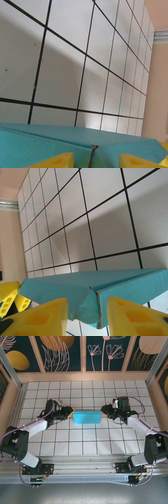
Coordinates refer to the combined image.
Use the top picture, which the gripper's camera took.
<question>Is the box located at <42, 141> positioned less than 8 cm from the arm's fingertips? Return a boolean.</question>
<answer>True</answer>
